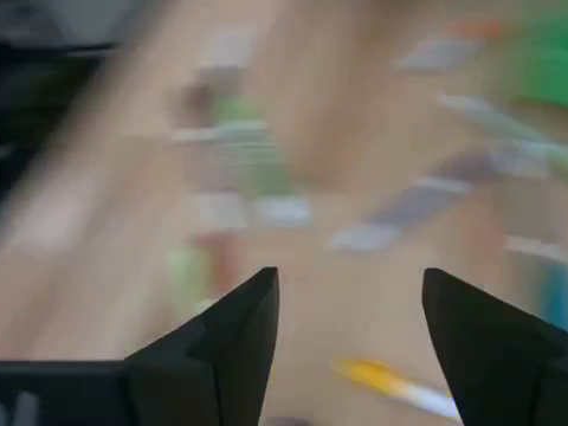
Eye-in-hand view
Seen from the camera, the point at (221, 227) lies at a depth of 10.9 inches.
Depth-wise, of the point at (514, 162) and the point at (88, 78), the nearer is the point at (514, 162).
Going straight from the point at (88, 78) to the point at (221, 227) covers 7.8 inches.
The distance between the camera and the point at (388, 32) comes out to 13.0 inches.
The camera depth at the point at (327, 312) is 9.5 inches.
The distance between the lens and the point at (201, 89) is 13.1 inches.
